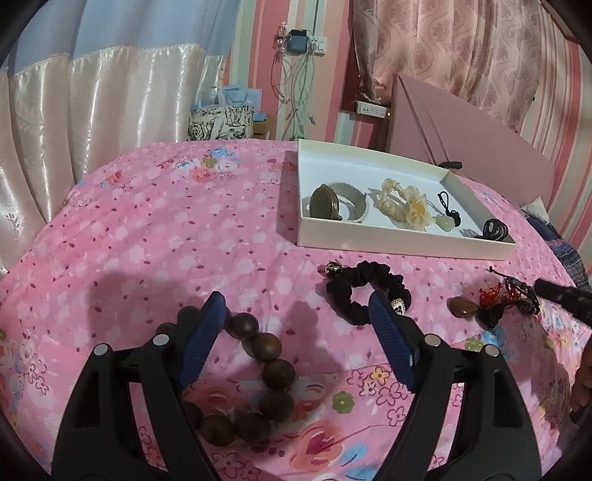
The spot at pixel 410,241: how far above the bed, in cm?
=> 1.9 centimeters
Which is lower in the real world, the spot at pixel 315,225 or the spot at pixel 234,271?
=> the spot at pixel 234,271
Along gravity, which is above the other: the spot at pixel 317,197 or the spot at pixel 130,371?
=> the spot at pixel 130,371
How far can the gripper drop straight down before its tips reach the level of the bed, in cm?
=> 3.3 centimeters
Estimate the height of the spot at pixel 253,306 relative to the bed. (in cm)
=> 0.0 centimeters
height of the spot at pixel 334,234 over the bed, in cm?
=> 1.8 centimeters
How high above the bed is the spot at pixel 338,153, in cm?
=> 1.7 centimeters
